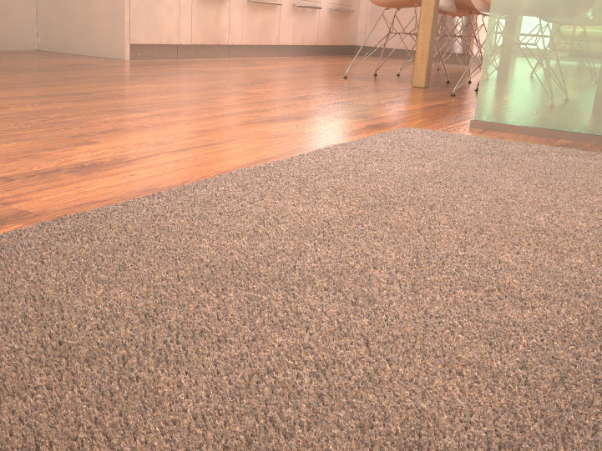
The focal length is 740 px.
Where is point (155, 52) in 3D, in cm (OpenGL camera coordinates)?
(-93, 111, -482)

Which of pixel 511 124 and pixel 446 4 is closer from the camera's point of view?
pixel 511 124

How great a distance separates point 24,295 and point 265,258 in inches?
11.6

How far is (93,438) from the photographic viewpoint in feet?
1.70

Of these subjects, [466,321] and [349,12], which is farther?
[349,12]

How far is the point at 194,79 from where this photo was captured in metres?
3.60

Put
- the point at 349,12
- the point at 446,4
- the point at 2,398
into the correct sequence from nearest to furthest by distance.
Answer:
the point at 2,398
the point at 446,4
the point at 349,12

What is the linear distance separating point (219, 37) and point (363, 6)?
250 cm

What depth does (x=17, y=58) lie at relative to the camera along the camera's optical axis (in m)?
4.07

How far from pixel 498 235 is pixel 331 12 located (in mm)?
6125

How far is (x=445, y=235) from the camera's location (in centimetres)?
111

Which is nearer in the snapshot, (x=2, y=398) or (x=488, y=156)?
(x=2, y=398)

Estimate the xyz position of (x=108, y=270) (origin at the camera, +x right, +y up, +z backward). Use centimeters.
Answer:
(-23, -5, -86)

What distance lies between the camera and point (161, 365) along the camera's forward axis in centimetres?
64

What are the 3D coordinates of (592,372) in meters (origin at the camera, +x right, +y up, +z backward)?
(0.27, -0.14, -0.69)

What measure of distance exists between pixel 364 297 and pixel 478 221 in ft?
1.43

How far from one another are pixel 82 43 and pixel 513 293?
432cm

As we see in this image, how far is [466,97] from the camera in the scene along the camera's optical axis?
146 inches

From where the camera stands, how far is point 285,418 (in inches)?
22.1

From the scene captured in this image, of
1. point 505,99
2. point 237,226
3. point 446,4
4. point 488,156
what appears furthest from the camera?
point 446,4

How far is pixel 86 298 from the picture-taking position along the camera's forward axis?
770 millimetres

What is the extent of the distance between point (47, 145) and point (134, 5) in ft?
10.2

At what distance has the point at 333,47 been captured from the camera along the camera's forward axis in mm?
7143
